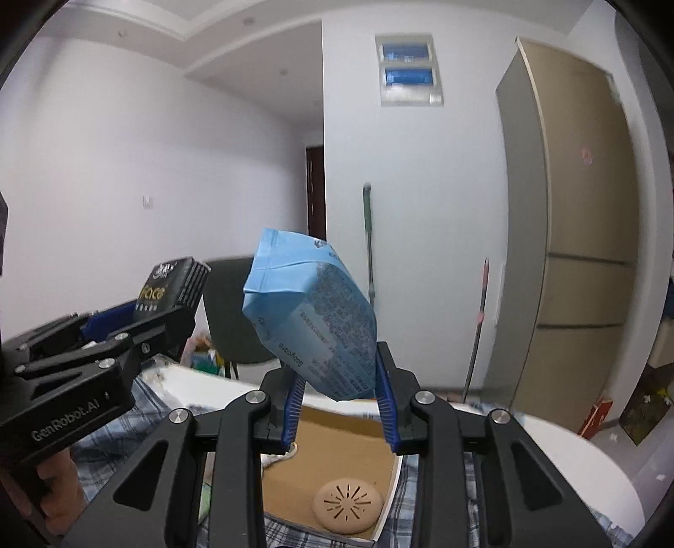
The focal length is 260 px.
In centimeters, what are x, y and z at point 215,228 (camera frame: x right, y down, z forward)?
(-112.7, -49.9, 219.9)

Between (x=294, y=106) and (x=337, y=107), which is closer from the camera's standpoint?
(x=337, y=107)

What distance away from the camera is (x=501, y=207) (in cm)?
105.5

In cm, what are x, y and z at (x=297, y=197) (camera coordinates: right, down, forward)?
(-58.5, -128.9, 379.9)

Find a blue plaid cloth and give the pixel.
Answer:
(110, 439)

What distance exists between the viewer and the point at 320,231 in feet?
13.65

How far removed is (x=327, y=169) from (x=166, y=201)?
1.29 metres

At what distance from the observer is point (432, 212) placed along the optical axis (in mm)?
1183

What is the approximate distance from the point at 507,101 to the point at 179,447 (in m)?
1.39

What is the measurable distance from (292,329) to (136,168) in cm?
198.2

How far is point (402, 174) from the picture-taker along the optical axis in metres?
1.18

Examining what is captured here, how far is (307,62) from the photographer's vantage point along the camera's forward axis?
166.1cm

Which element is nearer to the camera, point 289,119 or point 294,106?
point 294,106

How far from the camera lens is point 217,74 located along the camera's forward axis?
158.7 cm

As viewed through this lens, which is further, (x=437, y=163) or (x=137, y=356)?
(x=437, y=163)

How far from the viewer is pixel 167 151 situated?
1507 millimetres

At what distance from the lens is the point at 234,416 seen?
67 mm

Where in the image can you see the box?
(337, 443)

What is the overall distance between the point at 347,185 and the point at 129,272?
1.53 m

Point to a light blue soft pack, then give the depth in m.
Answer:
(312, 312), 0.079 m
